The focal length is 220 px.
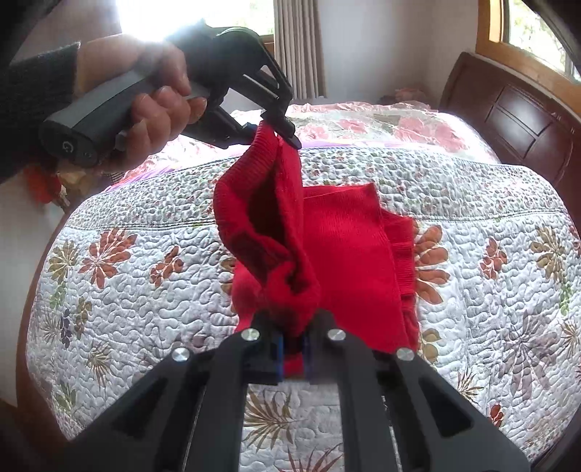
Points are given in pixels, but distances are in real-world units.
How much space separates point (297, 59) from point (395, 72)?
30.72 inches

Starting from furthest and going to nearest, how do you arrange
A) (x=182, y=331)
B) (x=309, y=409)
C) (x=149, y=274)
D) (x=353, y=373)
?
1. (x=149, y=274)
2. (x=182, y=331)
3. (x=309, y=409)
4. (x=353, y=373)

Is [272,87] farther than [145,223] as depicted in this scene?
No

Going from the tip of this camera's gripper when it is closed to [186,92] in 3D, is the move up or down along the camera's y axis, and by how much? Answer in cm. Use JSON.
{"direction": "up", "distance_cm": 12.4}

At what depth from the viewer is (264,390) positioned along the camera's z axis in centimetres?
21.8

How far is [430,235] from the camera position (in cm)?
31.4

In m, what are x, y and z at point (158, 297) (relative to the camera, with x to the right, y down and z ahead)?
(-0.217, 0.095, 0.307)

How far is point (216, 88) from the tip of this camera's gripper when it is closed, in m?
0.159

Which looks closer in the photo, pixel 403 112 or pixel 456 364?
pixel 456 364

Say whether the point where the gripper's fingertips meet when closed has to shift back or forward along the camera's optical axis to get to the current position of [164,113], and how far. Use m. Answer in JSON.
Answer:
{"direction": "back", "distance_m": 0.035}

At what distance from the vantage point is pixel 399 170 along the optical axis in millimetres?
358

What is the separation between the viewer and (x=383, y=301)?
0.261m

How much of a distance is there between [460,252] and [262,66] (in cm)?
37.7

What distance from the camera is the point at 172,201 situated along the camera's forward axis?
1.340 feet

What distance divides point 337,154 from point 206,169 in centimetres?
26.4

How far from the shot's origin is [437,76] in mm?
1071

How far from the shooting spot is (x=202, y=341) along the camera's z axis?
0.858 ft

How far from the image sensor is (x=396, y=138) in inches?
33.27

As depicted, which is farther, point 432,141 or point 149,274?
point 432,141

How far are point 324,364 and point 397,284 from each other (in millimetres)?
234

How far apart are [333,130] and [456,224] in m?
0.790

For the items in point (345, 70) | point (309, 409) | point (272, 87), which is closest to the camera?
point (272, 87)

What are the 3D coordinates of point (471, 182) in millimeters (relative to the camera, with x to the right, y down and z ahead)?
(371, -117, 349)

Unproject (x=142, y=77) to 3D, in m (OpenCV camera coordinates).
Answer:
(-0.082, -0.088, 0.077)

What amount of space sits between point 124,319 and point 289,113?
115.4 centimetres

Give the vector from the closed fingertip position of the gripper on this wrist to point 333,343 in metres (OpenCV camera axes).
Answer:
(0.014, 0.003, -0.053)

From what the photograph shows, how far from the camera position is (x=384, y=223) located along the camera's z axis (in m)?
0.323
